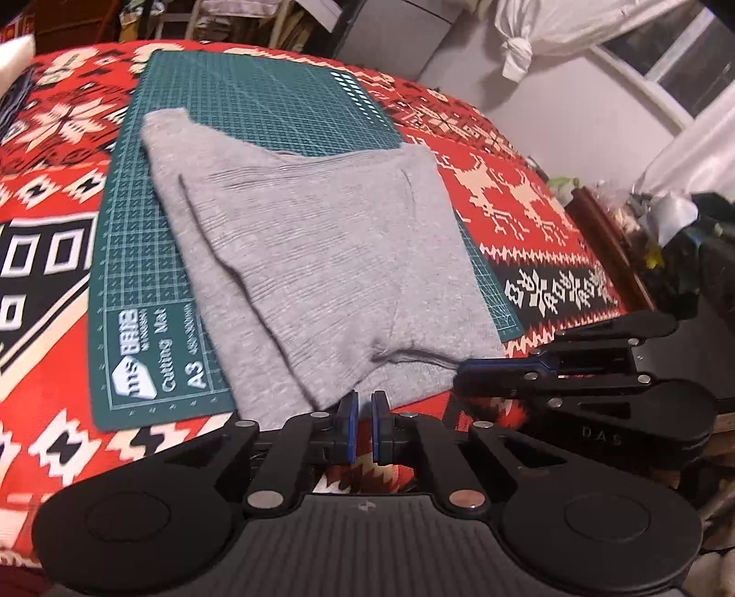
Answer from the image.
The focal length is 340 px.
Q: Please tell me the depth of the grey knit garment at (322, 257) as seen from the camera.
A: 185 mm
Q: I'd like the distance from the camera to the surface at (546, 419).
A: 141 mm
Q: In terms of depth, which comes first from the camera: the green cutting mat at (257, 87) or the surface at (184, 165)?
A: the surface at (184, 165)
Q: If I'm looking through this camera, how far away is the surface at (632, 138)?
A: 849 mm
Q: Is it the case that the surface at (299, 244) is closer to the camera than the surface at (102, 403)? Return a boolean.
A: false
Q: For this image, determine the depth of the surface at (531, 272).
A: 335 mm
